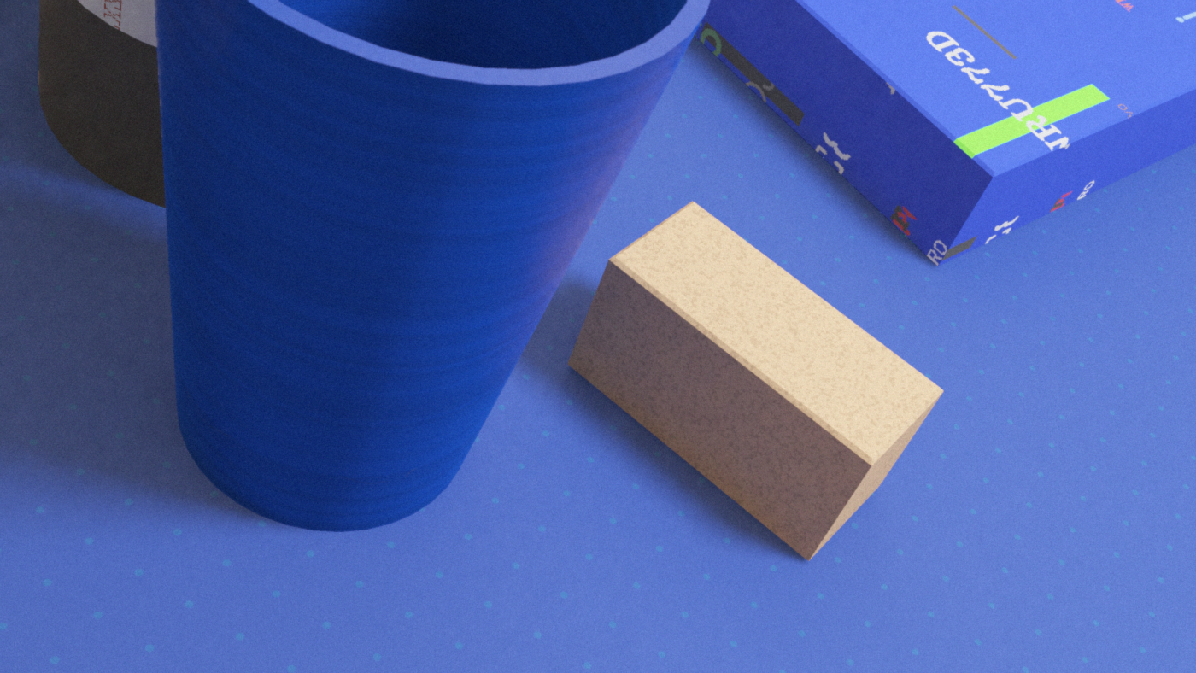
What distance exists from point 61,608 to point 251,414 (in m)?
0.044

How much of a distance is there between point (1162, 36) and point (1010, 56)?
5.8 centimetres

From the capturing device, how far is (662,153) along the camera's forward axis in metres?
0.369

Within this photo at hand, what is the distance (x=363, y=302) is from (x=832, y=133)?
192 mm

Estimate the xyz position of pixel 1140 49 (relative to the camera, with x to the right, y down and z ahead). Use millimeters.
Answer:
(144, -76, 403)

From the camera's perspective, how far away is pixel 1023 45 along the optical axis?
15.28 inches

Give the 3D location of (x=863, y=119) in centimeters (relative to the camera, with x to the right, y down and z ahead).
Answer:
(6.5, -5.3, 37.0)

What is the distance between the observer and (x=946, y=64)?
372 millimetres

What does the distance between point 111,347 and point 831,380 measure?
0.135m

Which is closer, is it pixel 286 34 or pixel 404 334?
pixel 286 34

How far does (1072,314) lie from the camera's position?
371 millimetres

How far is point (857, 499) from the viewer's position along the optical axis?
29.3 cm

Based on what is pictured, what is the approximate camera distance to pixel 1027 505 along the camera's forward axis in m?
0.323

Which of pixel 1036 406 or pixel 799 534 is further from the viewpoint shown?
pixel 1036 406

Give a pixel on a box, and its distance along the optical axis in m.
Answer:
[750,376], 0.282 m

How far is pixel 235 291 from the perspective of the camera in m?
0.226

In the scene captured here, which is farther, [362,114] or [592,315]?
[592,315]

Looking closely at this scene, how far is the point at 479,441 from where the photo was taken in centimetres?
29.4
